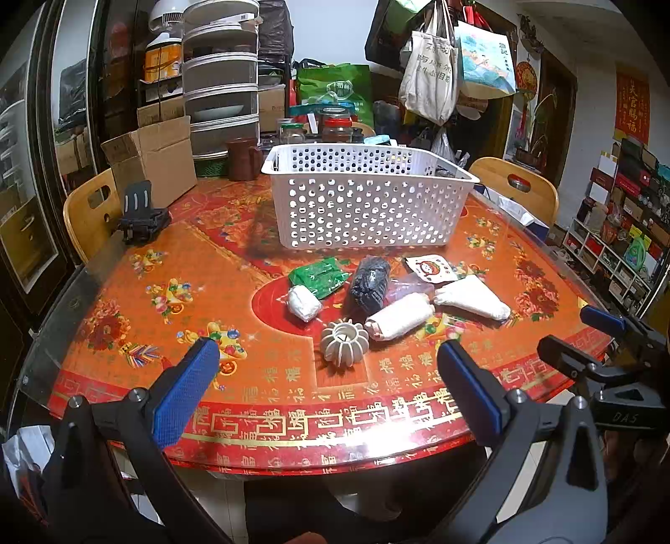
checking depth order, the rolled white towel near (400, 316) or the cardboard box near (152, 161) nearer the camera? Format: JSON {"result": "rolled white towel"}
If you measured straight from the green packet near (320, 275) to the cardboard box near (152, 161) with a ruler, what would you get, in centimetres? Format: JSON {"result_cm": 44.7}
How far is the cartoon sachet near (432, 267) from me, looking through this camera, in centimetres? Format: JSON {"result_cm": 33.6}
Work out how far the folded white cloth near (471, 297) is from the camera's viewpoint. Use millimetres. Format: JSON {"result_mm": 270}
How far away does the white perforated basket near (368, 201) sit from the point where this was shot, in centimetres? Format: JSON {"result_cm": 31.4}
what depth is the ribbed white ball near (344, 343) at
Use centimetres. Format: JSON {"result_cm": 20.7}
